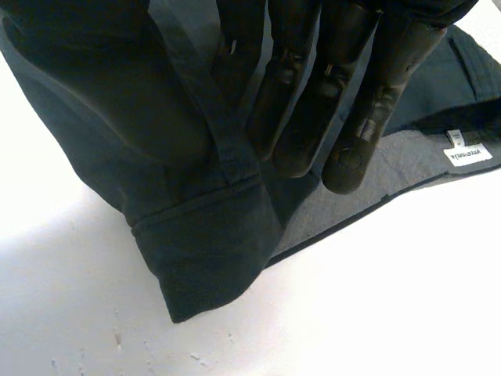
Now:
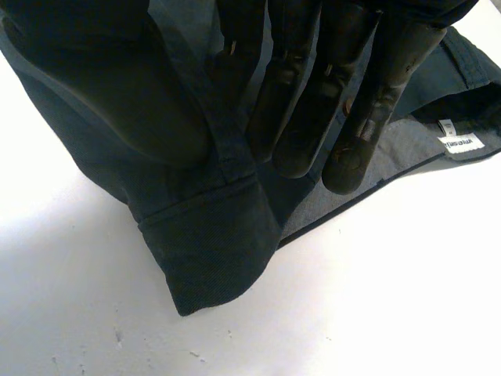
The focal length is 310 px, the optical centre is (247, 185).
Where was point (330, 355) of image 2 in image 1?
[330, 357]
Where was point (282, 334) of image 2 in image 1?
[281, 336]
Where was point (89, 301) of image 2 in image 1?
[89, 305]
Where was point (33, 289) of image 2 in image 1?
[32, 292]
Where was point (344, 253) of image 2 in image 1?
[344, 255]
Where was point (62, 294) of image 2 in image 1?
[61, 298]
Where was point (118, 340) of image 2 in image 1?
[118, 343]
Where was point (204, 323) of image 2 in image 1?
[204, 326]
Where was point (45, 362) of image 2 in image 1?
[44, 366]
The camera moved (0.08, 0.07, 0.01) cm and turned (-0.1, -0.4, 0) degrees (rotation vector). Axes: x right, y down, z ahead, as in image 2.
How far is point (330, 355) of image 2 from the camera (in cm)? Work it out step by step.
Match in image 1: (330, 357)
Lens distortion: small
With the camera's turn undone = (330, 357) rotated by (0.1, 0.4, 0) degrees = (332, 357)
Disparity in x = 332 - 330 = 2 px, too small to triangulate
Estimated depth ≈ 15.0 cm
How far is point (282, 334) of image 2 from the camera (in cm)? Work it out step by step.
Match in image 1: (281, 336)
Lens distortion: small
With the camera's turn undone = (281, 336) rotated by (0.1, 0.4, 0) degrees = (283, 335)
Disparity in x = 283 - 282 = 1 px, too small to triangulate
Estimated depth ≈ 14.4 cm
